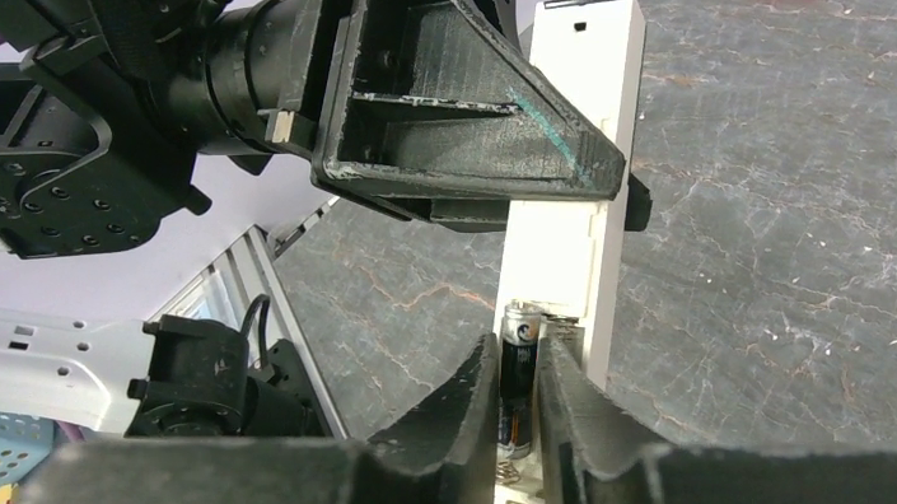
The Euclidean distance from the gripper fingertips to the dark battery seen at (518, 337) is 0.7 centimetres.
